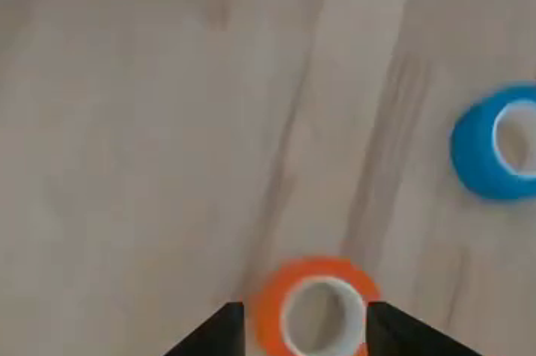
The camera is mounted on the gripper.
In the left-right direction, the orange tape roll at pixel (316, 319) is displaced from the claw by 20 millimeters right.
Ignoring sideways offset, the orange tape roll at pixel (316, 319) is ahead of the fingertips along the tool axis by 132 millimeters.
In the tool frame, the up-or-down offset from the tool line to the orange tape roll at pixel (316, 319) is 76 millimeters down.
